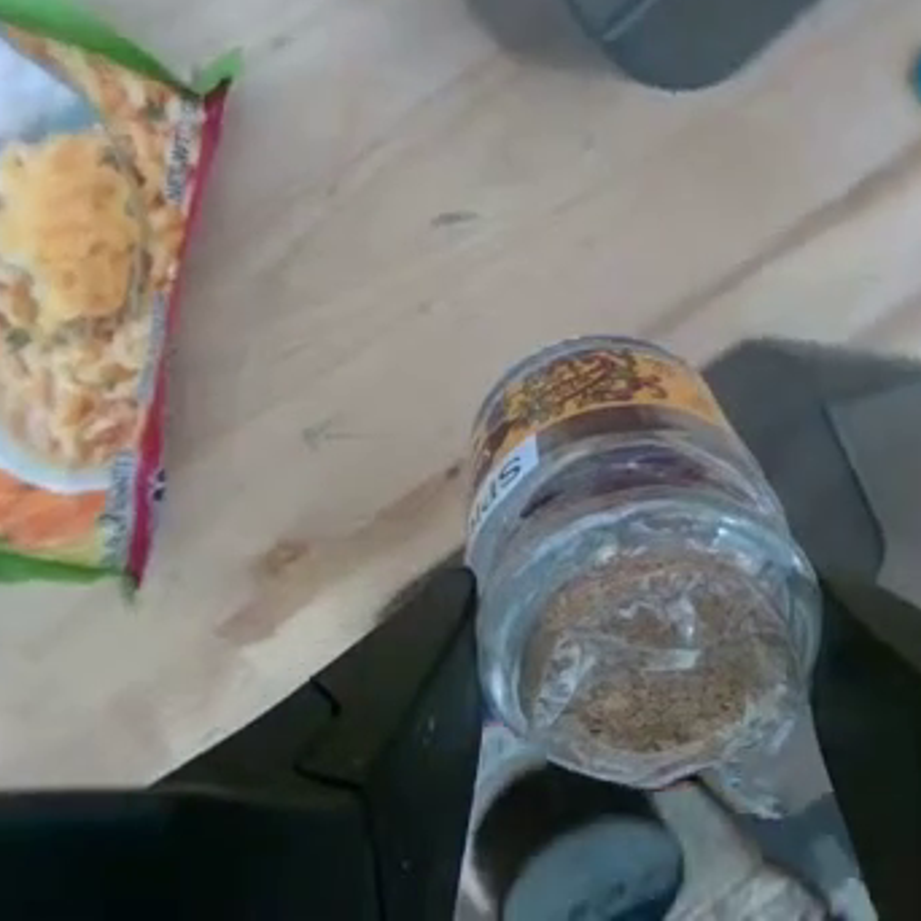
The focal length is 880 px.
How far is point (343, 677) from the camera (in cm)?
7.5
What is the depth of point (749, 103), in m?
0.259
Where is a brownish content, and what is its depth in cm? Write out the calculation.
Location: (658, 655)
Edges: (520, 688), (784, 636)
Apparent size = √((784 − 520)² + (688 − 636)²) = 269 px
Actual size ≈ 2.9 cm
Distance = focal length × actual size / apparent size = 880 × 2.9 / 269 = 9.5 cm
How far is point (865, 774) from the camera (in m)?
0.086
